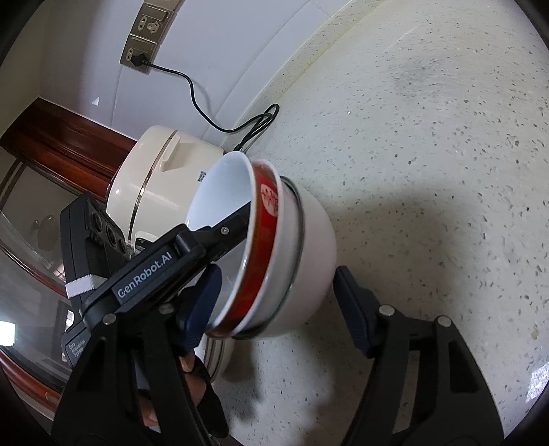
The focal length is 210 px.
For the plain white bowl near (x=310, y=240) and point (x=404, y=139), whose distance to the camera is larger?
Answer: Point (x=404, y=139).
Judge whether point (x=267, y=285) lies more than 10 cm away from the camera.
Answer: Nope.
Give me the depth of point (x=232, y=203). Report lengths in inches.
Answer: 6.1 in.
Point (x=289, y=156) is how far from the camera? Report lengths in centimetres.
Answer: 24.8 cm.
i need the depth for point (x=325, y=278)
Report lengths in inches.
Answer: 3.8 in.
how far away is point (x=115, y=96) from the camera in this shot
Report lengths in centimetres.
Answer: 35.2 cm.
